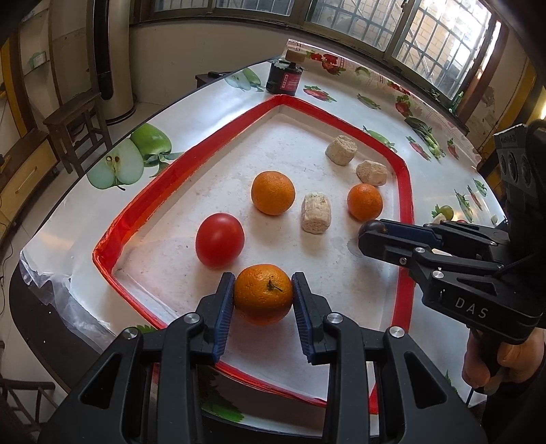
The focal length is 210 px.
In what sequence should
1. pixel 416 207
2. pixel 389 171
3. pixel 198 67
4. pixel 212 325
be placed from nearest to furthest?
pixel 212 325
pixel 416 207
pixel 389 171
pixel 198 67

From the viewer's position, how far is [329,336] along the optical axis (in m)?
0.07

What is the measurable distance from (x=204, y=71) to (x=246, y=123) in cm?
151.6

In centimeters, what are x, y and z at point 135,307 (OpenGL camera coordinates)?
(-6.3, -4.2, -8.5)

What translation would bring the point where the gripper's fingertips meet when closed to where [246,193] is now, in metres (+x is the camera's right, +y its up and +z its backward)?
(-0.013, 0.061, -0.049)

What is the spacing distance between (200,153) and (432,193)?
14.38 inches

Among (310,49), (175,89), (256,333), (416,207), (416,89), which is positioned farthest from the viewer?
(175,89)

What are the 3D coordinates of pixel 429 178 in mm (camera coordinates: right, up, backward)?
(321, 88, -302)

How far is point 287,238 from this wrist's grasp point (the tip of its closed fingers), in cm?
4.4

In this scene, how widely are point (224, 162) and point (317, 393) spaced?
0.21 meters

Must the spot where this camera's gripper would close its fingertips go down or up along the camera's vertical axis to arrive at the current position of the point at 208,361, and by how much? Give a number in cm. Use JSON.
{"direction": "down", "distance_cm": 1.7}

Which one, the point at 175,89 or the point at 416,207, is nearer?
the point at 416,207

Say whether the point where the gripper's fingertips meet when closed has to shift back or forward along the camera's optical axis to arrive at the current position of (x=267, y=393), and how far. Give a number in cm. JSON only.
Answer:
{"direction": "back", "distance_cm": 3.5}

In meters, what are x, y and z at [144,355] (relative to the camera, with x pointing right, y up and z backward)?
(-0.046, -0.051, -0.061)

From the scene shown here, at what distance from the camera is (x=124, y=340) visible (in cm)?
5.9

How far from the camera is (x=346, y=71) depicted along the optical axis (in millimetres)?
475

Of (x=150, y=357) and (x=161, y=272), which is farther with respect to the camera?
(x=161, y=272)

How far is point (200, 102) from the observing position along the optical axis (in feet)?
0.76

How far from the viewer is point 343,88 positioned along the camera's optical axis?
46.9 centimetres

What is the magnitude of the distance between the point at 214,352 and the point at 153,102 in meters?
2.16

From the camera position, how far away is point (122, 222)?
11.5 cm

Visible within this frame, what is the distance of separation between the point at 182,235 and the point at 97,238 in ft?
0.23

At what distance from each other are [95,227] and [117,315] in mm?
71

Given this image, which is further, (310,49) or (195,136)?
(310,49)

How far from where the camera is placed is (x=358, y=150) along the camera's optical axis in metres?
0.27

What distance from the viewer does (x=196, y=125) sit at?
0.22 metres

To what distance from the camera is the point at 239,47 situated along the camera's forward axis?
1047 mm
